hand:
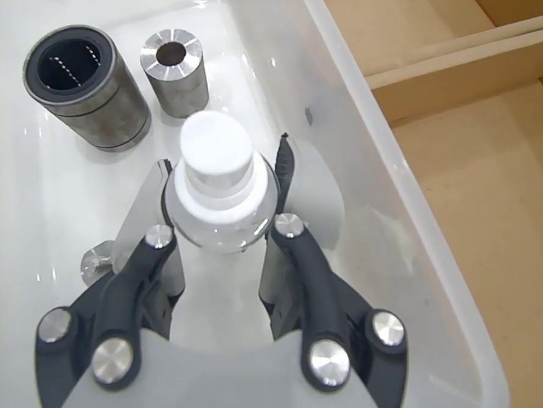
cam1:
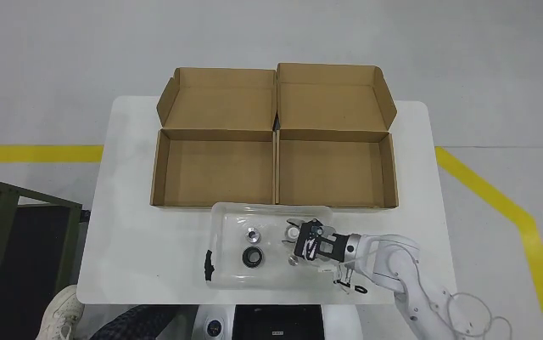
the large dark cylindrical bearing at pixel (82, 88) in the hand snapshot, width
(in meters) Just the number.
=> 0.050
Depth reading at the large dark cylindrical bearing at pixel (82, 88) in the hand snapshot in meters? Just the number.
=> 0.148
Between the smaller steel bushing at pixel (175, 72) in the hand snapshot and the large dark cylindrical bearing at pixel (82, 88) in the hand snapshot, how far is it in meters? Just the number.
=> 0.052
